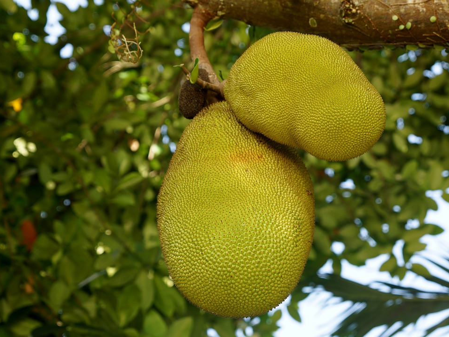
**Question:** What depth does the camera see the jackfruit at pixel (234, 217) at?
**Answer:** 44.6 in.

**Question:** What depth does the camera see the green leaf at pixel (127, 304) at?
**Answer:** 73.8 in.

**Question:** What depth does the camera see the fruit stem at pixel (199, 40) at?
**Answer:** 54.3 in.

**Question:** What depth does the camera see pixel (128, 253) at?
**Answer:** 76.8 in.

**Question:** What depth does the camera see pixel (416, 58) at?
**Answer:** 101.2 in.

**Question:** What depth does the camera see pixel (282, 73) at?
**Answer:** 47.6 in.

